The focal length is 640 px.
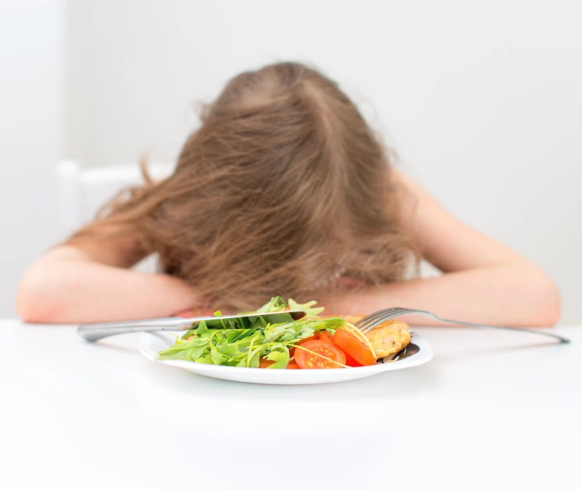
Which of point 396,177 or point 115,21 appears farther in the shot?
point 115,21

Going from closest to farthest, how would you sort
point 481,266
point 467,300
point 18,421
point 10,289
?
1. point 18,421
2. point 467,300
3. point 481,266
4. point 10,289

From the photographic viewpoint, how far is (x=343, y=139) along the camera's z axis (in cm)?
122

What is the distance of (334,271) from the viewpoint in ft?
3.60

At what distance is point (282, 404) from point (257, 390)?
48 millimetres

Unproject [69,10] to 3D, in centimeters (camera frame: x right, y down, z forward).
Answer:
(-102, -108, 294)

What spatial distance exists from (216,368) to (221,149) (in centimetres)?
68

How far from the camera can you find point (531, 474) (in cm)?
47

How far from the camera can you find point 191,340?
0.65 metres

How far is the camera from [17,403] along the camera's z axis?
620 millimetres

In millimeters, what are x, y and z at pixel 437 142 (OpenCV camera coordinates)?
(684, -479, 2986)

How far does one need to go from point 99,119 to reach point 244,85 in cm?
198

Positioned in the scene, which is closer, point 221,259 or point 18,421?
point 18,421

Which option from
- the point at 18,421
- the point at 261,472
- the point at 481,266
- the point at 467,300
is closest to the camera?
the point at 261,472

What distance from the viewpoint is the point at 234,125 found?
122cm

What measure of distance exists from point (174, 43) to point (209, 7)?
0.23 m

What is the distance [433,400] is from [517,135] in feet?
8.27

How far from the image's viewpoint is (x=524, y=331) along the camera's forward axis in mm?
1001

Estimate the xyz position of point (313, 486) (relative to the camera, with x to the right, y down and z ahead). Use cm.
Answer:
(2, 17, 45)

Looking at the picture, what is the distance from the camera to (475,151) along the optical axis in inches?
116

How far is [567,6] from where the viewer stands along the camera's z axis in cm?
281

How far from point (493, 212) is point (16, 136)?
83.7 inches

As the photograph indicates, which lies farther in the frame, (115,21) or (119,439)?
(115,21)
